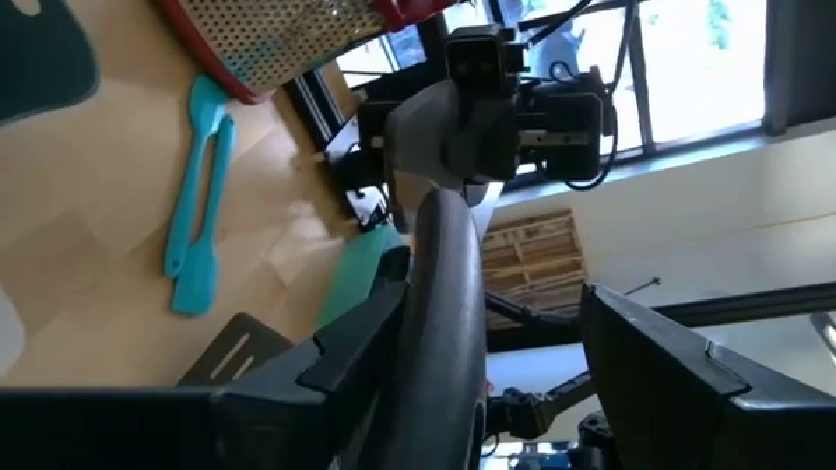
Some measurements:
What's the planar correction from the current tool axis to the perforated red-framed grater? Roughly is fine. Roughly 0.19 meters left and 0.09 meters up.
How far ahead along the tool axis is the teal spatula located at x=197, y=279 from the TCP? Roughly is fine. Roughly 0.25 meters ahead of the tips.
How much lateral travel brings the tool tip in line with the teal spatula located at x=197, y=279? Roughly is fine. Something like 0.23 meters left.
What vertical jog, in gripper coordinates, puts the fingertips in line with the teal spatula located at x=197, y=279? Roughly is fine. Move 0.12 meters down.
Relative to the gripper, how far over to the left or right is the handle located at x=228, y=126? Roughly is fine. Roughly 0.24 meters left.
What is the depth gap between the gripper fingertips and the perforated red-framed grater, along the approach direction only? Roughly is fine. 0.36 meters from the fingertips.
